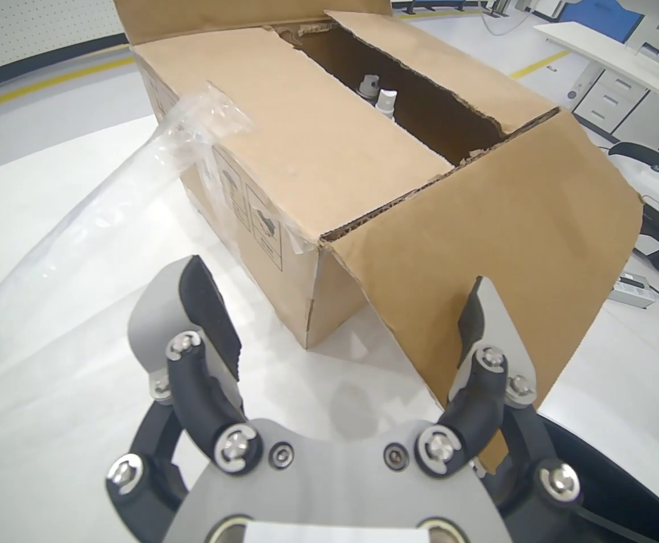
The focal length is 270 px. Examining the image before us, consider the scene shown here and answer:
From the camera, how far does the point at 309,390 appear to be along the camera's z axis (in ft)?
0.77

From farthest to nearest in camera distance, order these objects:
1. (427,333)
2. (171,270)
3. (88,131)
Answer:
1. (88,131)
2. (427,333)
3. (171,270)

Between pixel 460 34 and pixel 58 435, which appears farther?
pixel 460 34

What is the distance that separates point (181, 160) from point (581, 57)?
159.6 cm

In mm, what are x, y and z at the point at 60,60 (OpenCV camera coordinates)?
(-1620, -1260, 1485)

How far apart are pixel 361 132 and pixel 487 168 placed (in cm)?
8.2

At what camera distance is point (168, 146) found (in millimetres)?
157

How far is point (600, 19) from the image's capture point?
3619 mm

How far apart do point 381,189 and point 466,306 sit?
0.07m

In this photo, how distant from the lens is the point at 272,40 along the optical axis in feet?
0.72

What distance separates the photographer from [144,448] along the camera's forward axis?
7.3cm

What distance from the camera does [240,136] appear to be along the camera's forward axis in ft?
0.49

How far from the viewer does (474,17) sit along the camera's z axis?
3.29 m

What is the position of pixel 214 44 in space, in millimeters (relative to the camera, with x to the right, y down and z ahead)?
(-93, -181, 206)

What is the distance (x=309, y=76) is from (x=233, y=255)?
17.7 cm

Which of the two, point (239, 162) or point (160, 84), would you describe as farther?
point (160, 84)

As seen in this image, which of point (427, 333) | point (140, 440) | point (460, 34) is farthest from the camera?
point (460, 34)

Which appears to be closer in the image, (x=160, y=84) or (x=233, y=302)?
(x=160, y=84)

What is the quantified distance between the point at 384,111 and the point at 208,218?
8.28 inches

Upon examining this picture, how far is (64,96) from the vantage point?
4.577 feet

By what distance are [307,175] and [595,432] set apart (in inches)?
54.51

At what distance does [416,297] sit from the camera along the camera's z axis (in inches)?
4.73

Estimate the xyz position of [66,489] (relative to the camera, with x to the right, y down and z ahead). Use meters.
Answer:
(-0.189, 0.157, 0.184)
